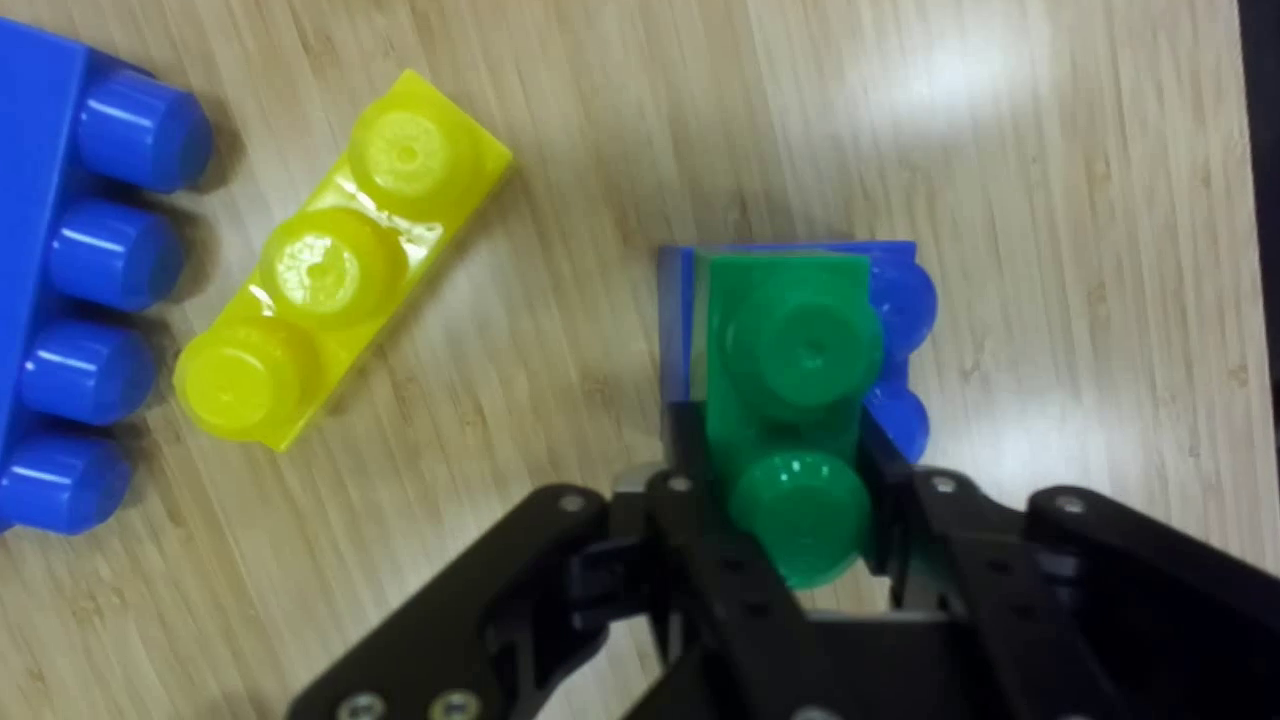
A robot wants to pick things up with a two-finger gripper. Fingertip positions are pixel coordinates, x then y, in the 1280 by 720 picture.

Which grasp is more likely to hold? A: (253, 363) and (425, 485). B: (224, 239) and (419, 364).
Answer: B

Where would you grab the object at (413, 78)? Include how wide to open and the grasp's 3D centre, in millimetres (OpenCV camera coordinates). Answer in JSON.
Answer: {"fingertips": [[261, 195], [441, 329]], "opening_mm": 53, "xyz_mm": [-72, -25, 185]}

